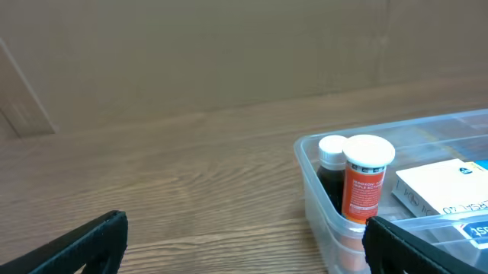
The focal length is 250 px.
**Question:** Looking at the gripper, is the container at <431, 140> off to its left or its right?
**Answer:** right

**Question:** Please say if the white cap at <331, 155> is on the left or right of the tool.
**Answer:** right

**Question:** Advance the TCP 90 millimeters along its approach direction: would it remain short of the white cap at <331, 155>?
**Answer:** Yep

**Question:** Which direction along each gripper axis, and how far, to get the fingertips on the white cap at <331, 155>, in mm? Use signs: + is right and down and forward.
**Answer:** [76, 38, 118]

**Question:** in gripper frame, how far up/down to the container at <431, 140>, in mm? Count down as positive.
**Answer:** 55

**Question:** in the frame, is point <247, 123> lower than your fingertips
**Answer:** Nope

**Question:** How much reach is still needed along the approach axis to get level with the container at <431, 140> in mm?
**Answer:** 183

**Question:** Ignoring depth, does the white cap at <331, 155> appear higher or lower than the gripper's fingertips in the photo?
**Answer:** Higher

